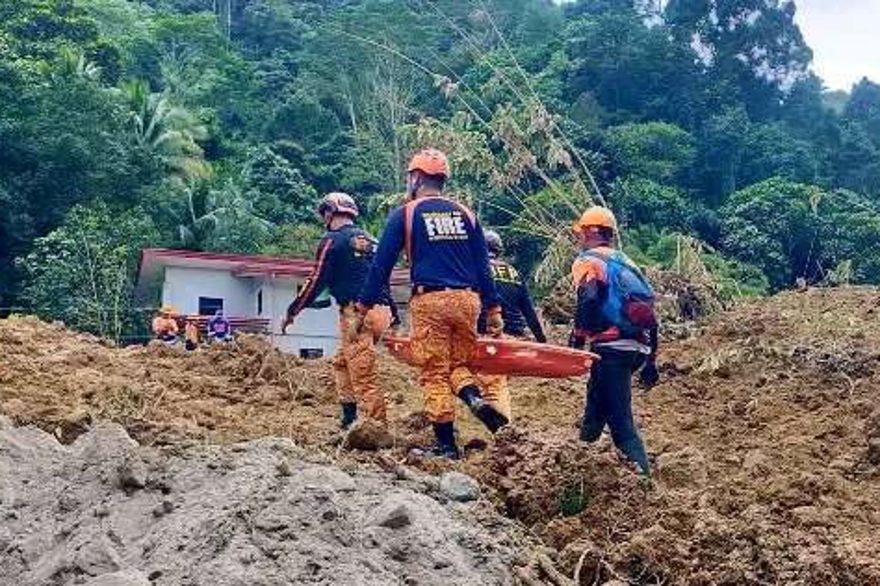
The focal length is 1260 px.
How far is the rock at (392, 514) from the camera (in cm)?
450.4
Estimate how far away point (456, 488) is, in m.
5.273
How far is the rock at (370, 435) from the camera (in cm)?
611.7
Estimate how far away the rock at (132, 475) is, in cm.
489.5
